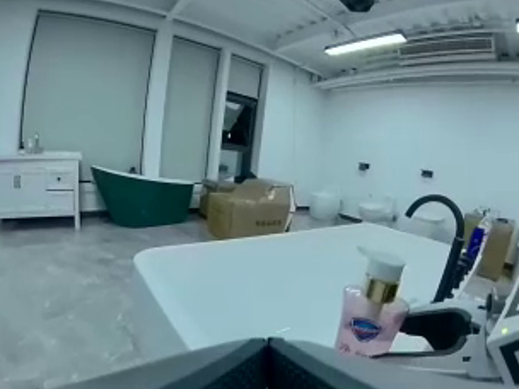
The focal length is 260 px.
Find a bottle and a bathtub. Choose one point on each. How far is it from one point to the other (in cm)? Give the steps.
Bottle: pixel (371, 316), depth ≈ 25.2 cm
Bathtub: pixel (137, 202), depth ≈ 269.9 cm
Offset across the image ≈ 154.4 cm
Depth offset = 269.9 − 25.2 = 244.7 cm
Total distance = √(offset across the image² + depth offset²) = √(154.4² + 244.7²) = 289.3 cm
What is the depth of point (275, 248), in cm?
100.9
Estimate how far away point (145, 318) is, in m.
0.632
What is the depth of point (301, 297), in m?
0.693
